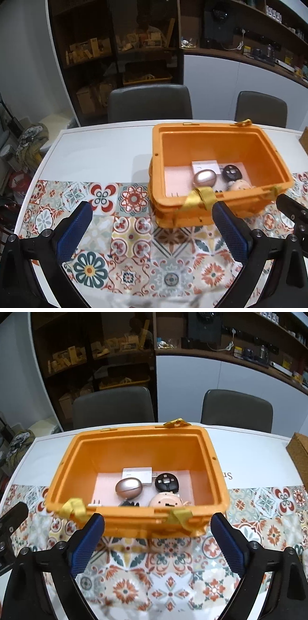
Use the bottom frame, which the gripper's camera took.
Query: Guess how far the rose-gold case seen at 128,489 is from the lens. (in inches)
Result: Roughly 12.6 in from the viewpoint.
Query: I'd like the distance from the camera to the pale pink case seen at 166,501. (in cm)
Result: The camera is 27.9 cm from the pale pink case seen at 166,501.
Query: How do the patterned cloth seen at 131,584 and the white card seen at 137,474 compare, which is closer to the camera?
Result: The patterned cloth is closer.
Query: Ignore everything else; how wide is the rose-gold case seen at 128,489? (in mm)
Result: Around 62 mm across.
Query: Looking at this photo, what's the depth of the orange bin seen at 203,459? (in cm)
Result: Depth: 26.0 cm.
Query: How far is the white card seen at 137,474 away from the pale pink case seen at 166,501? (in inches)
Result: About 4.6 in apart.
